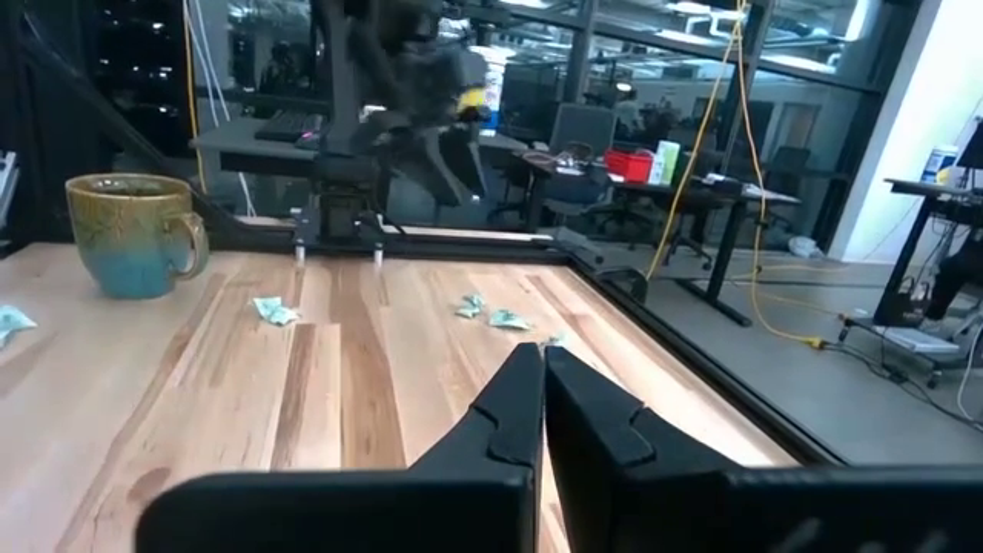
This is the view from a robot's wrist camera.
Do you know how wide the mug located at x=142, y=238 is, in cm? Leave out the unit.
11.4
